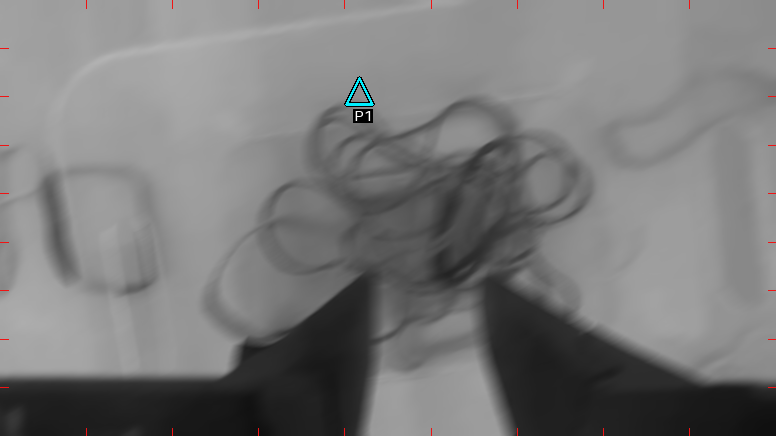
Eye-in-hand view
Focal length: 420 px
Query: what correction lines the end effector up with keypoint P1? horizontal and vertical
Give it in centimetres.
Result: Left: 2.1 cm / up: 4.9 cm
